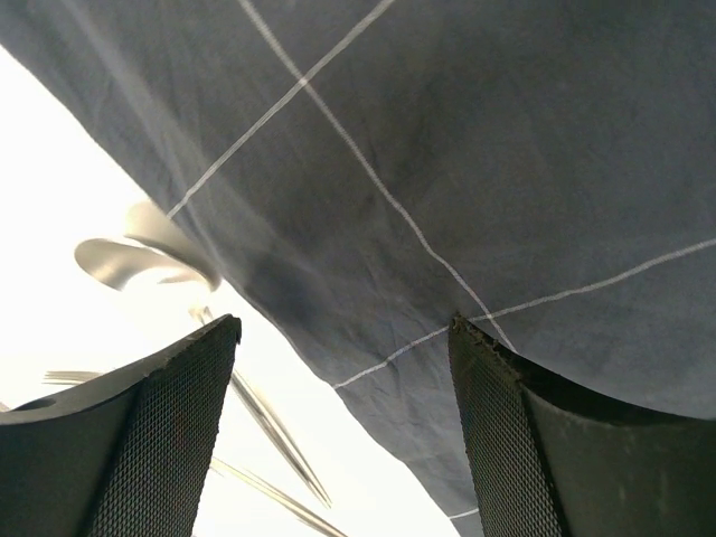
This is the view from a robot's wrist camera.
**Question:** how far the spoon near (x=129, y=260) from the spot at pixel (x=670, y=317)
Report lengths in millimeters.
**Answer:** It's about 172 mm.

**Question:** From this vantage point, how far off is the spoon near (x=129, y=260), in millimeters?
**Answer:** 155 mm, roughly.

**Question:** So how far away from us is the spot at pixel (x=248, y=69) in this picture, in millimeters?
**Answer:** Its depth is about 113 mm.

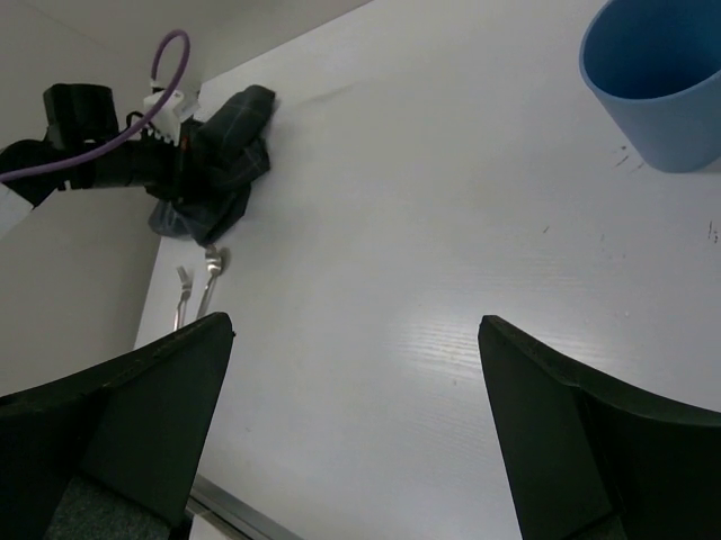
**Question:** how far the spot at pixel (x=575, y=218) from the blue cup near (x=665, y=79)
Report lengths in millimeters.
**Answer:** It's about 118 mm.

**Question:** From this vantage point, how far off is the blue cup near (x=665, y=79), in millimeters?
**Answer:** 319 mm, roughly.

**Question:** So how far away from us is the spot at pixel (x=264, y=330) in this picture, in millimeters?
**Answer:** Its depth is about 597 mm.

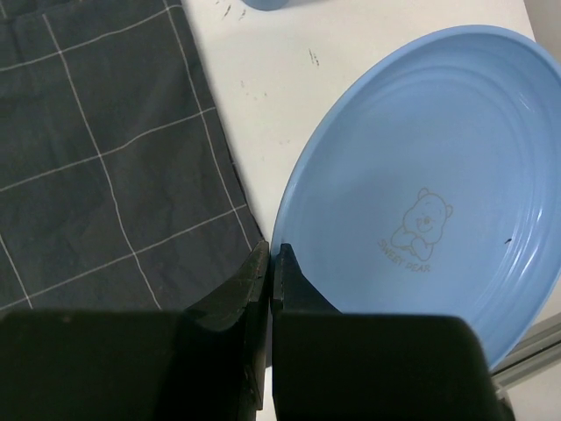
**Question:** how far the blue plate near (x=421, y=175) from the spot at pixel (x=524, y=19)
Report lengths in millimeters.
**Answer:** It's about 311 mm.

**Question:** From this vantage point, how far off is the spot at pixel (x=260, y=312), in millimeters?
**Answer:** 79 mm, roughly.

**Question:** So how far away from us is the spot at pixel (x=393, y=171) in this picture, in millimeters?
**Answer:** Its depth is about 163 mm.

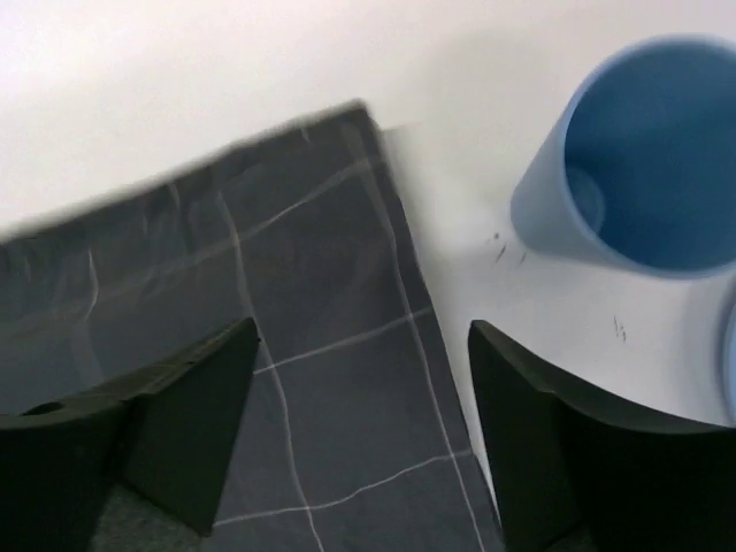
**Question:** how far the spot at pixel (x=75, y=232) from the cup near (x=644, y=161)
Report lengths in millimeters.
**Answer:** It's about 349 mm.

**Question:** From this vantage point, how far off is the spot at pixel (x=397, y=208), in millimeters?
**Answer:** 290 mm, roughly.

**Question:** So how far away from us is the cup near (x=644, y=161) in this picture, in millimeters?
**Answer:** Its depth is about 226 mm.

